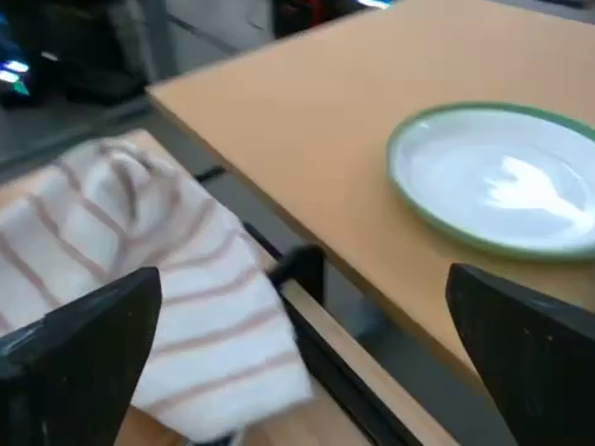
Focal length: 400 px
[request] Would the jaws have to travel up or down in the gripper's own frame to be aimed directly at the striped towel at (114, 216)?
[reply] down
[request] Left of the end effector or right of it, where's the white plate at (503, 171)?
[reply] right
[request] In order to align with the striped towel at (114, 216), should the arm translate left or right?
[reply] left
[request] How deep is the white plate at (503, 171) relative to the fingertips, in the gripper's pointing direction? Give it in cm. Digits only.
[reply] 34.7
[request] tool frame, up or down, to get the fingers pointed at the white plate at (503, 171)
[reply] down
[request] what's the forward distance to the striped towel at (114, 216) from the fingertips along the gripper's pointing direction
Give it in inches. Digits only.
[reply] 6.8
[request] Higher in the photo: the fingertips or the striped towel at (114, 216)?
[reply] the striped towel at (114, 216)
